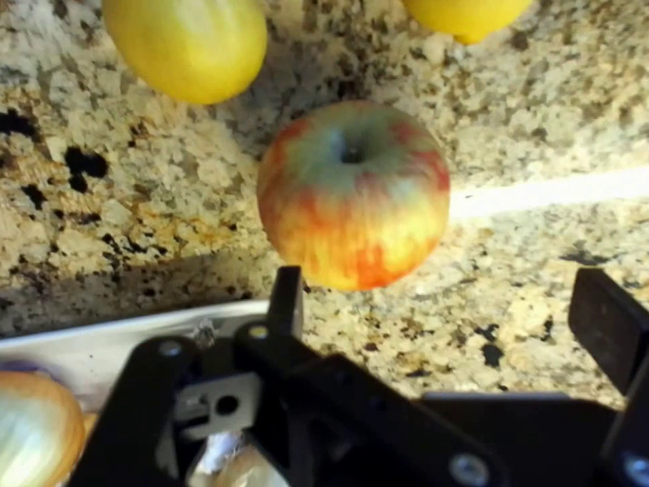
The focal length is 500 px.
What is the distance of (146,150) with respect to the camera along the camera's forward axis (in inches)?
10.34

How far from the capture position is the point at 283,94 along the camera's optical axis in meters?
0.240

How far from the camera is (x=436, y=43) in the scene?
0.222 m

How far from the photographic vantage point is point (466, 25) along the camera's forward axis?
0.175 meters

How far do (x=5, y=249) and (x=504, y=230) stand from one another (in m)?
0.292

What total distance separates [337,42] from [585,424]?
0.624 ft

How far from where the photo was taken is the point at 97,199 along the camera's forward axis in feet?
0.921

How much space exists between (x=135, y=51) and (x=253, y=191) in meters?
0.101

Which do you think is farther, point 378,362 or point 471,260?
point 378,362

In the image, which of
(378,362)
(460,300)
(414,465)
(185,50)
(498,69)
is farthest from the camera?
(378,362)

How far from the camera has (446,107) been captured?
0.237 m

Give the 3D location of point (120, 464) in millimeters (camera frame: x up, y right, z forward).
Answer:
(-35, -32, 79)

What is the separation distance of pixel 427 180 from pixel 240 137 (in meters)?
0.112

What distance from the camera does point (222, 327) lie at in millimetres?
276

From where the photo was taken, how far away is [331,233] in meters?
0.178

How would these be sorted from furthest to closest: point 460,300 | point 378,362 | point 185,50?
point 378,362
point 460,300
point 185,50

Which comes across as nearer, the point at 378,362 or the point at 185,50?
the point at 185,50

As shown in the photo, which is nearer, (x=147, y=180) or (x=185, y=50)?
(x=185, y=50)

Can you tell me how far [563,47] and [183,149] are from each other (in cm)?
18.9

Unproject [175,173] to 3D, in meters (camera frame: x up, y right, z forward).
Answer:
(0.037, -0.079, 0.268)

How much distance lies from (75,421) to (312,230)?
234mm

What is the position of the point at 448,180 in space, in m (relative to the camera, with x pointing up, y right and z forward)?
(0.025, 0.049, 0.193)

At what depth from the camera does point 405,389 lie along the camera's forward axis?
1.116 ft
